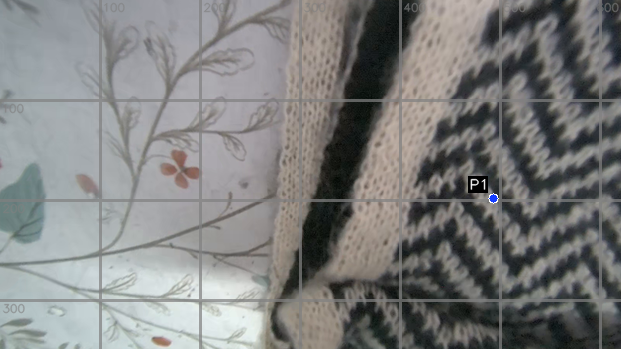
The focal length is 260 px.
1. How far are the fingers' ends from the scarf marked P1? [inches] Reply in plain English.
approx 2.8 inches
